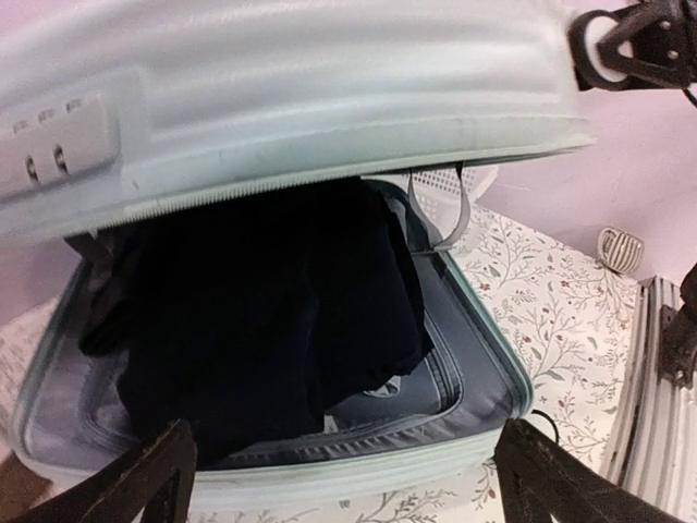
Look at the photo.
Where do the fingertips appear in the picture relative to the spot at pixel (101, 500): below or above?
above
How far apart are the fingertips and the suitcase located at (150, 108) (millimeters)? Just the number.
154
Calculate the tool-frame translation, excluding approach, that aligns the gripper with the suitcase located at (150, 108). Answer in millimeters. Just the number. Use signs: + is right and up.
-87, 86
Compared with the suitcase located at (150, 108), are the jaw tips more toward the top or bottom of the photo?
bottom
